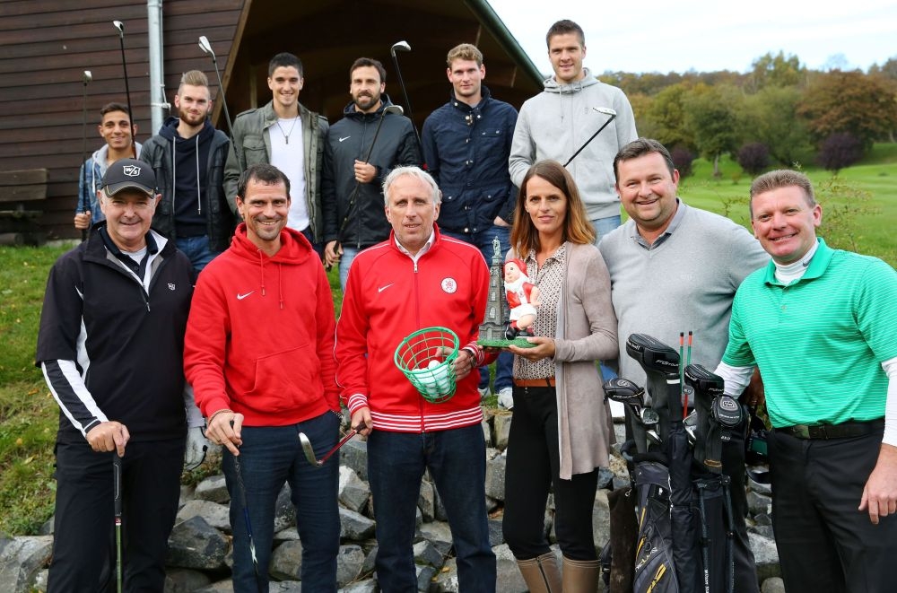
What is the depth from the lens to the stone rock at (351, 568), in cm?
524.6
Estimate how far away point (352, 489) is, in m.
5.684
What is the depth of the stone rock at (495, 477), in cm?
579.7
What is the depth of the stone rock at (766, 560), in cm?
517.6
